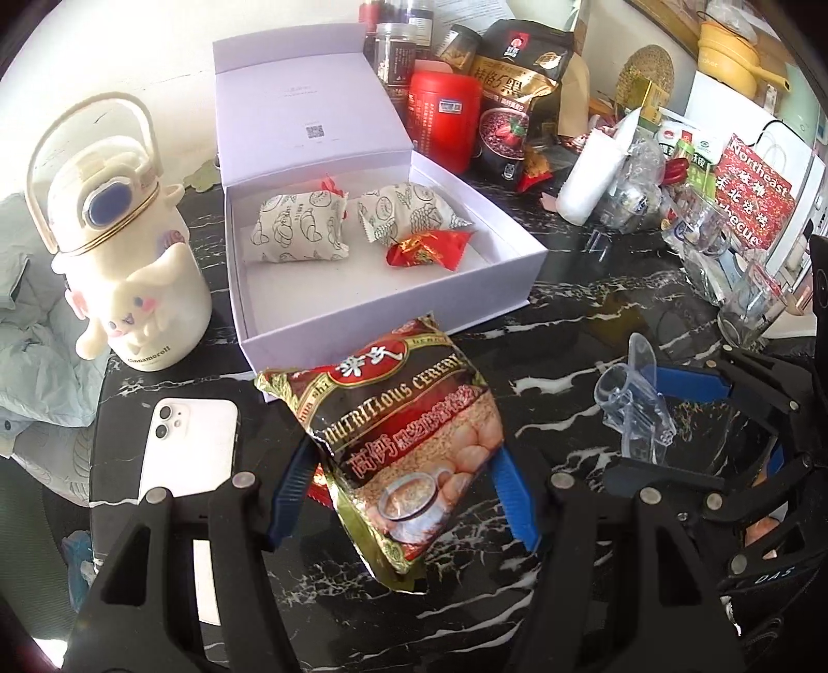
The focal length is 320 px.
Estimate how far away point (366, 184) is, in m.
0.348
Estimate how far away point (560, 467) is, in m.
0.176
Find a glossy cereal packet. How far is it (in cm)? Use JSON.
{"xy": [403, 421], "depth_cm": 9.0}
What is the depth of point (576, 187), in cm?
34.8
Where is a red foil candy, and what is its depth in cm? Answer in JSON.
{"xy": [441, 248], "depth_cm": 25.3}
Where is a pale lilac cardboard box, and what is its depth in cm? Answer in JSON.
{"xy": [289, 87], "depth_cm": 30.2}
